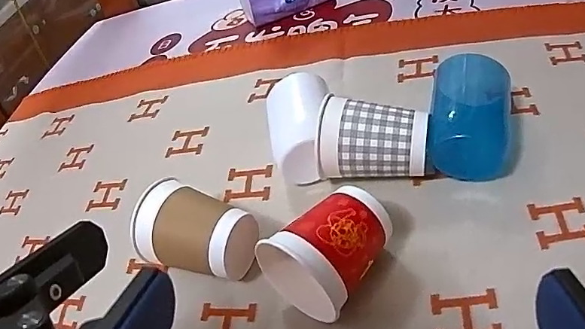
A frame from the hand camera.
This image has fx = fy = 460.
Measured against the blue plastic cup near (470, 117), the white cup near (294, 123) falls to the left in the image.
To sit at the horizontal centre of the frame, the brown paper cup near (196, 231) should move right.
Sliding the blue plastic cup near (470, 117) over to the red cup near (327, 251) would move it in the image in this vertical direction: down.
